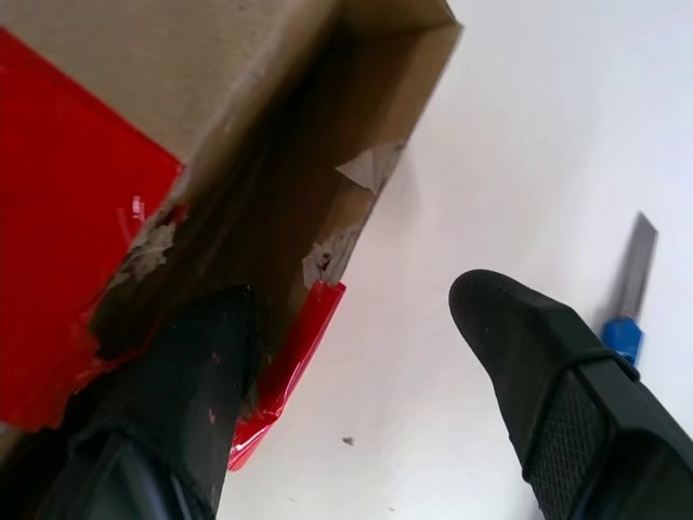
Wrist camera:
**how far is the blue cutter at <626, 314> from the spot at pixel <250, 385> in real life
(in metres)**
Somewhere around 0.152 m.

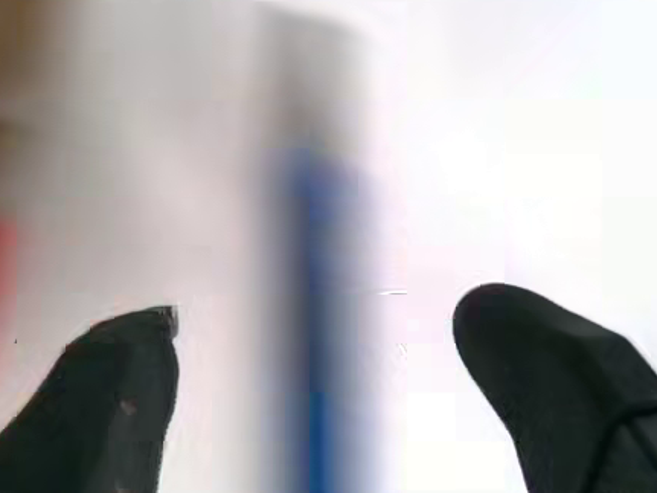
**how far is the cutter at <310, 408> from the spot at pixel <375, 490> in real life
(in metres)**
Somewhere around 0.027 m.

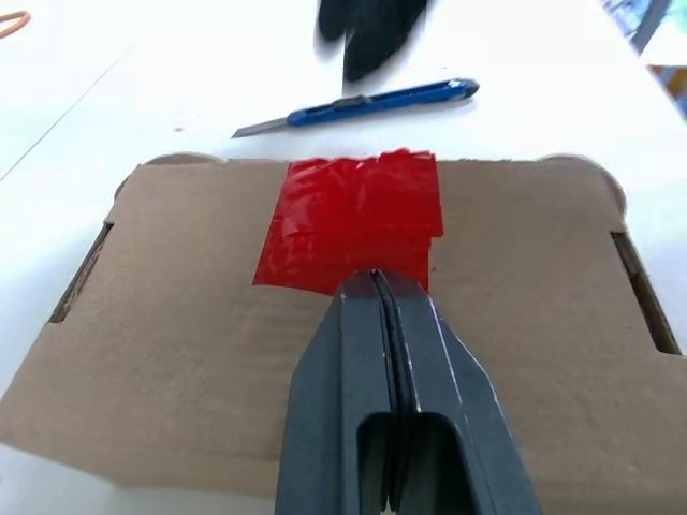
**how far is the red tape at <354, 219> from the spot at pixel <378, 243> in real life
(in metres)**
Somewhere around 0.010 m.

